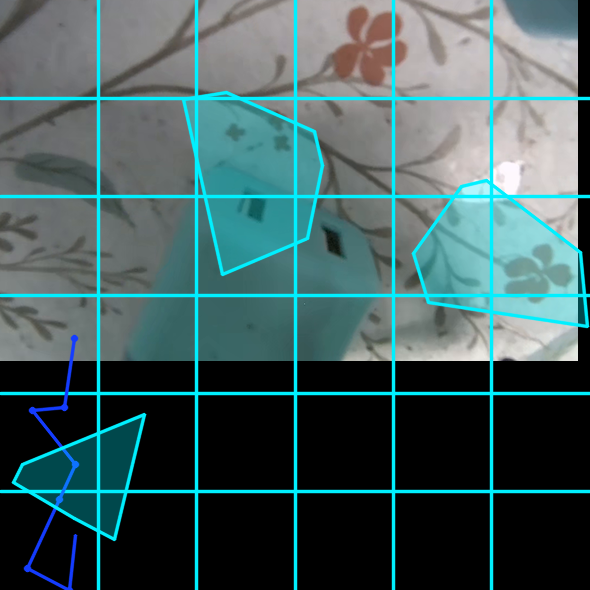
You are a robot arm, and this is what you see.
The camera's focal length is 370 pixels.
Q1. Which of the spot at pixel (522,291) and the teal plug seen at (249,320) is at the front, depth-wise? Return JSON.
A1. {"value": "teal plug seen at (249,320)"}

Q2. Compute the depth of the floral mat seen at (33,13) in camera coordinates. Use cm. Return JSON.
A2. {"value_cm": 7.8}

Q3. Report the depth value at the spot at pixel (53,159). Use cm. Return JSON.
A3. {"value_cm": 8.9}

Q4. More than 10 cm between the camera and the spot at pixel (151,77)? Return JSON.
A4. {"value": false}

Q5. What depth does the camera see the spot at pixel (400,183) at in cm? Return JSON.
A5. {"value_cm": 8.7}

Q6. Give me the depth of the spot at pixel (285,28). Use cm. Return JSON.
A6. {"value_cm": 7.5}

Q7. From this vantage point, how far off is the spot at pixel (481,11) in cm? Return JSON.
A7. {"value_cm": 7.2}

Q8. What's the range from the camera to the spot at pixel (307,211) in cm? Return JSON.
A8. {"value_cm": 8.4}

